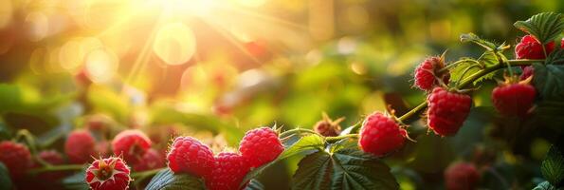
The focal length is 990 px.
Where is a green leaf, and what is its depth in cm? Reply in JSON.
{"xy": [478, 41], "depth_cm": 47.5}
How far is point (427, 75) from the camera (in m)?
0.491
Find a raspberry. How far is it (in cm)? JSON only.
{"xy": [446, 111], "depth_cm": 46.3}
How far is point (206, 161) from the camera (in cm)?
50.3
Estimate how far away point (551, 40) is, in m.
0.474
